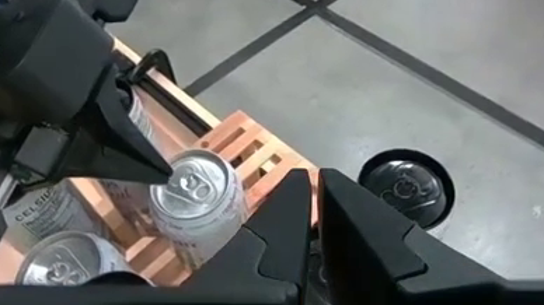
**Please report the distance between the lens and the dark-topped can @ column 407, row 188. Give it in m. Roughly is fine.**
0.26 metres or so.

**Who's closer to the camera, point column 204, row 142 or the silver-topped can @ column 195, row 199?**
It looks like the silver-topped can @ column 195, row 199 is nearer.

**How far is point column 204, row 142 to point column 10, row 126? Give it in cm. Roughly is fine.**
It's about 28 centimetres.

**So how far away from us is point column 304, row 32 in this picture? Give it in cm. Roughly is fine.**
The depth is 204 centimetres.

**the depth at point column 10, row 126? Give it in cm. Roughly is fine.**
Depth: 21 centimetres.

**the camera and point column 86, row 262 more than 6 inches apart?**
yes

